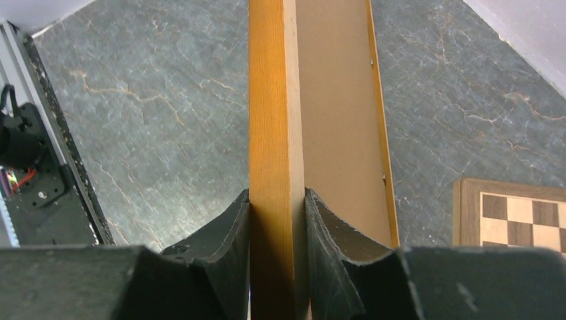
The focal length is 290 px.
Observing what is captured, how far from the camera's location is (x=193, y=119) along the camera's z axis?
487 mm

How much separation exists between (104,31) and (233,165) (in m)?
0.388

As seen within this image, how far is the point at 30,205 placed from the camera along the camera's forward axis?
18.56 inches

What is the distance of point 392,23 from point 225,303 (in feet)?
1.781

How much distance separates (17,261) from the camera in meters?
0.033

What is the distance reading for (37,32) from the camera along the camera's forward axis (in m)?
0.585

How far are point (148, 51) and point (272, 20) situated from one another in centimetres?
48.7

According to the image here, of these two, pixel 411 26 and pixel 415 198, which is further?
pixel 411 26

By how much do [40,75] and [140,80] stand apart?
0.694ft

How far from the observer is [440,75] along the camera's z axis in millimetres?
459

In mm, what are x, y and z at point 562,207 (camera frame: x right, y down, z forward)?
(363, 59, 370)

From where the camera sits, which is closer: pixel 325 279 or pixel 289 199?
pixel 325 279

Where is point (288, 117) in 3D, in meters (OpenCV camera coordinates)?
(0.003, -0.019, 0.125)

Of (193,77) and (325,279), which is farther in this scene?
(193,77)

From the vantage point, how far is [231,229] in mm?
91

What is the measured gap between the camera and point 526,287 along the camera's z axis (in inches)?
1.20

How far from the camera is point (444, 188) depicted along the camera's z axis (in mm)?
416
